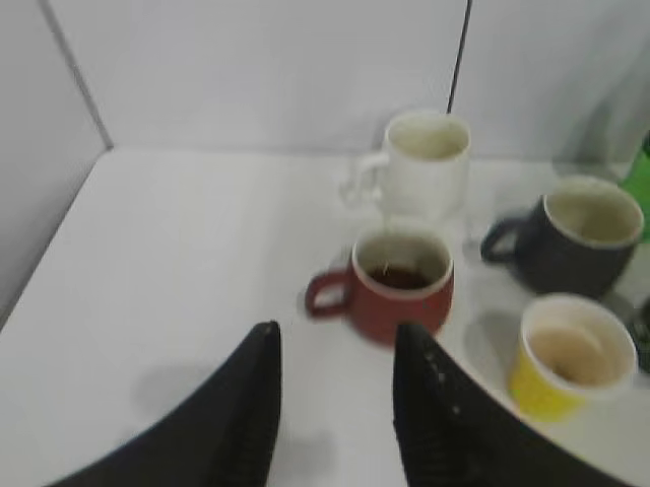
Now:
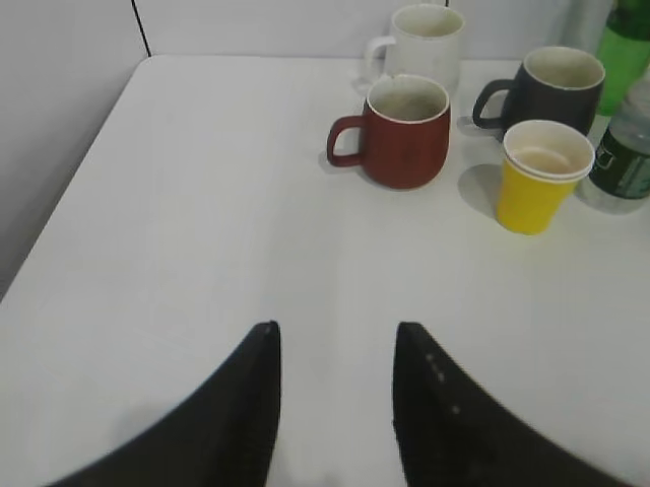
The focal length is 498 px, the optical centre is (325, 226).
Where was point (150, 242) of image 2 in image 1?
[83, 433]
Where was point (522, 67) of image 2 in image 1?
[541, 204]
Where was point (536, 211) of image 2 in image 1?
[560, 414]
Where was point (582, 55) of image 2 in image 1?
[613, 191]
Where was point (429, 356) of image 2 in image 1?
on the gripper
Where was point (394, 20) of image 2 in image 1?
[388, 135]
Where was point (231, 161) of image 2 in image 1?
[193, 304]
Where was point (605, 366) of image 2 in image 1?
out of view
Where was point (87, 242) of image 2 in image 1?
[8, 431]
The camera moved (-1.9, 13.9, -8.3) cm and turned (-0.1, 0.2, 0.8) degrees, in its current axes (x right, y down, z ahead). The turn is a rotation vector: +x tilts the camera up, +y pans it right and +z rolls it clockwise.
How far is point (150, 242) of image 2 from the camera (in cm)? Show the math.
Match in image 1: (83, 433)
Lens distortion: small
Without the rotation = (83, 433) rotated by (0.1, -0.2, -0.8) degrees = (84, 436)
Disparity in y = 436 − 242 = 194 px
Pixels from centre = 436 − 226 = 210 px
Depth = (focal length × move down − pixels from centre × move ahead) / disparity = (498 × 13.9 − 210 × (-8.3)) / 194 = (6922.2 − (-1743)) / 194 = 8665.2 / 194 = 44.7 cm
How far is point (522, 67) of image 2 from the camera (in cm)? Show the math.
Match in image 1: (541, 204)
Lens distortion: small
Without the rotation = (541, 204) rotated by (0.1, -0.2, -0.8) degrees = (539, 200)
Disparity in y = 200 − 67 = 133 px
Pixels from centre = 200 − 226 = -26 px
Depth = (focal length × move down − pixels from centre × move ahead) / disparity = (498 × 13.9 − (-26) × (-8.3)) / 133 = (6922.2 − 215.8) / 133 = 6706.4 / 133 = 50.4 cm
